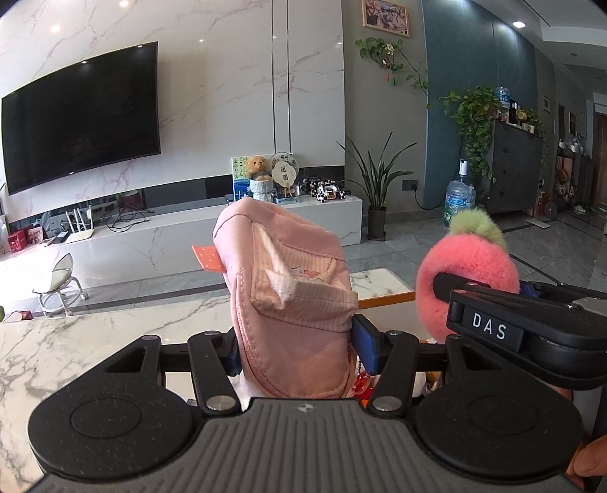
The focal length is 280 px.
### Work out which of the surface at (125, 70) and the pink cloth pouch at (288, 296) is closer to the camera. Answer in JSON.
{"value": "pink cloth pouch at (288, 296)"}

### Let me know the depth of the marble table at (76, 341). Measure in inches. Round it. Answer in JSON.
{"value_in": 17}

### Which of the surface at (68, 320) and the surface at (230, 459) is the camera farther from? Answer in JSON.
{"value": "surface at (68, 320)"}

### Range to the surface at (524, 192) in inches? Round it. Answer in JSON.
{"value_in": 90}

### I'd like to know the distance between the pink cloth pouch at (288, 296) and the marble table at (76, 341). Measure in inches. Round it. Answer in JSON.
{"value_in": 23}

